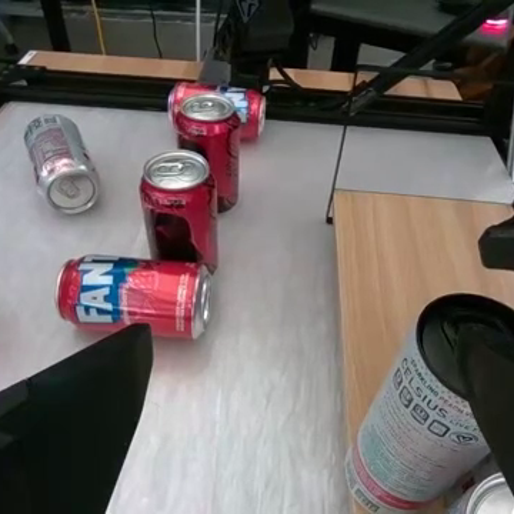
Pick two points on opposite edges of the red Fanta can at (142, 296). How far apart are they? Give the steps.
True span ≈ 12.3 cm
Edge pixels: (58, 290), (209, 302)
Span in the image = sqrt((209 - 58)^2 + (302 - 290)^2) = 151 px
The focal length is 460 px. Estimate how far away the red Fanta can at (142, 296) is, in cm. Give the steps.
Distance = focal length * true span / span in the image = 460 * 12.3 / 151 = 37.5 cm
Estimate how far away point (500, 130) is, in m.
0.660
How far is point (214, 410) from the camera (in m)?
0.372
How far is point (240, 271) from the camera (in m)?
0.473
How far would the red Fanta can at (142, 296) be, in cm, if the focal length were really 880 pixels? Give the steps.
Distance = focal length * true span / span in the image = 880 * 12.3 / 151 = 71.7 cm
